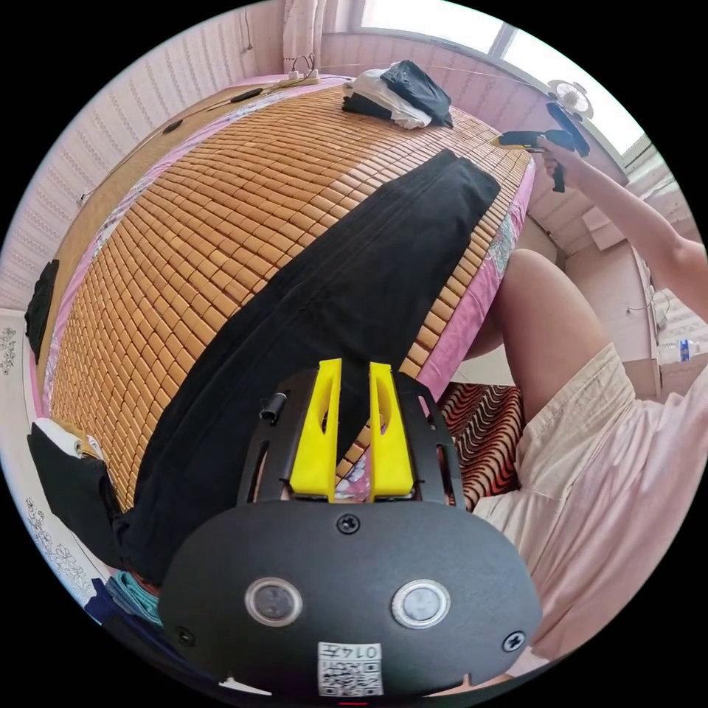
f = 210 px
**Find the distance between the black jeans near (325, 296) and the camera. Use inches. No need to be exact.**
approximately 10 inches

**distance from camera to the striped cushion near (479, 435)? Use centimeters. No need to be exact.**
approximately 32 centimeters

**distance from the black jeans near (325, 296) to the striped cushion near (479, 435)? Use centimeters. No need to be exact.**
approximately 34 centimeters

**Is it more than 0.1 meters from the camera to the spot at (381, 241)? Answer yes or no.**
yes

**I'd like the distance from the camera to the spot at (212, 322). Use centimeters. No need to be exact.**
approximately 26 centimeters

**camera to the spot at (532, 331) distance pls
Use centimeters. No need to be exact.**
approximately 29 centimeters

